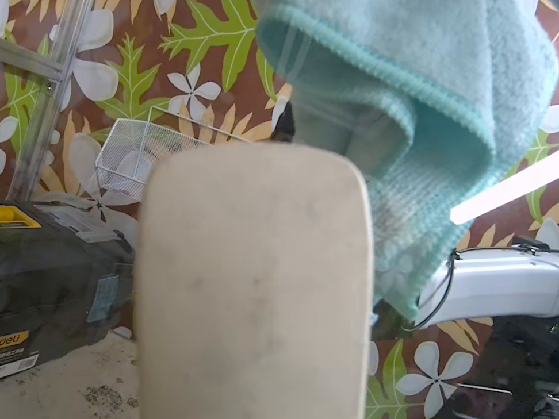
Find the distance between the spot at pixel column 235, row 221 and the camera. Roughly is fine.
Answer: I'd estimate 6 cm.
Please report the distance between the lens and the spot at pixel column 179, row 97. Roughly is fine.
Answer: Roughly 73 cm.
How far does the spot at pixel column 151, row 247 lie from the point of view of this shot? Roughly is fine.
Answer: I'd say 6 cm.
What's the depth to the spot at pixel column 209, row 133? Roughly is fine.
Answer: Roughly 73 cm from the viewpoint.
Checking: how far is the spot at pixel column 294, row 248 from my camera right now? Roughly is fine.
Answer: 6 cm.
How far does the spot at pixel column 229, row 297 lie from the point of view of this shot? Roughly is fine.
Answer: Estimated at 6 cm.
In this picture, how far from the camera is the spot at pixel column 200, row 180? Roughly is fine.
Answer: Depth: 6 cm.
